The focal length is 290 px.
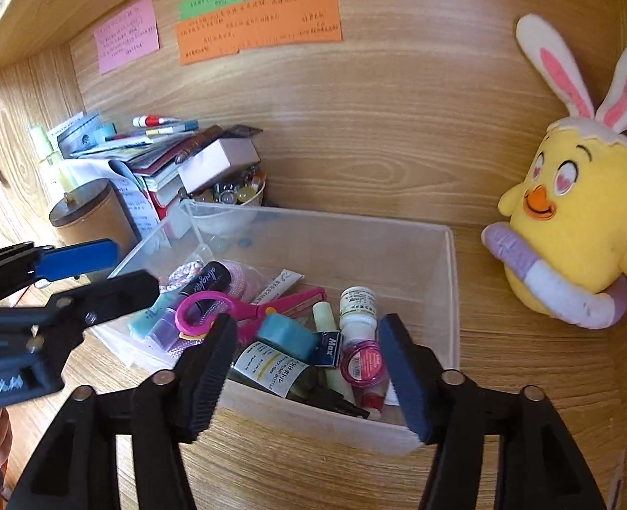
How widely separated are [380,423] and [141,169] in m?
0.327

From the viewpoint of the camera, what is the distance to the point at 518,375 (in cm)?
18.2

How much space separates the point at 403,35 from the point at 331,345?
286 millimetres

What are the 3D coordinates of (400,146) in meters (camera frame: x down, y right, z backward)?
(-0.118, 0.096, -0.297)

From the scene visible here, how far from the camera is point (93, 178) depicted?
0.283 metres

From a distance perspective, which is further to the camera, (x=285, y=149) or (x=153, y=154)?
(x=285, y=149)

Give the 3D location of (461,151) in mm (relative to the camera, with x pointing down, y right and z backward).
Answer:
(-111, 162, -277)

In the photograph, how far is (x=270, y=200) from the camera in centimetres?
39.1

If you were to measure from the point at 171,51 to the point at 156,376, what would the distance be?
1.279 feet

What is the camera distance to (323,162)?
33.7cm

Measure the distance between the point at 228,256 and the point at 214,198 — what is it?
0.069 m

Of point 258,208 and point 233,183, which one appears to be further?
point 233,183

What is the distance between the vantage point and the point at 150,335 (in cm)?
18.0

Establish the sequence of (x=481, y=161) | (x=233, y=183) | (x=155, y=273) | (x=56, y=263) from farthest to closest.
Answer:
(x=233, y=183)
(x=481, y=161)
(x=155, y=273)
(x=56, y=263)

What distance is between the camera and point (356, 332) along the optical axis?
20.6cm

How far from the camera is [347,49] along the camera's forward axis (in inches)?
9.57

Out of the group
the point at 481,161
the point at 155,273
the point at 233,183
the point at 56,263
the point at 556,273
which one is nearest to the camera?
the point at 56,263

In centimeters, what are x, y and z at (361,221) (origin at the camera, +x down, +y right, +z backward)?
(-2.7, 3.8, -23.1)

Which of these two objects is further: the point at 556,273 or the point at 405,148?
the point at 405,148

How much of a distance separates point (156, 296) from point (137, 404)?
0.072 metres

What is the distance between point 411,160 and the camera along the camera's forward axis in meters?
0.304

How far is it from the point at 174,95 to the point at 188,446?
40.4 cm

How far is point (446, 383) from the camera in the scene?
0.240 ft
